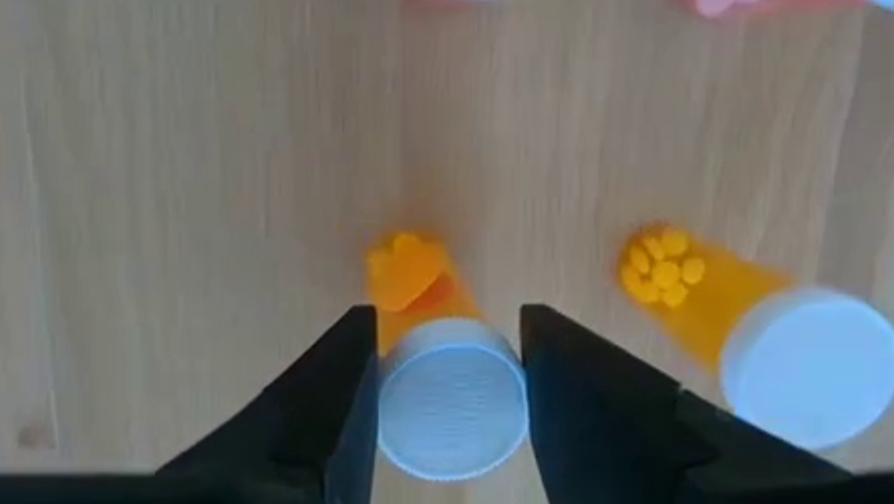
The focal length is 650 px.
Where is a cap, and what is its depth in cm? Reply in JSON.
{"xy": [812, 357], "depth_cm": 10.2}
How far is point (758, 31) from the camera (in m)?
0.149
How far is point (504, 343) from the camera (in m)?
0.098
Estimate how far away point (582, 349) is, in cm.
8.8
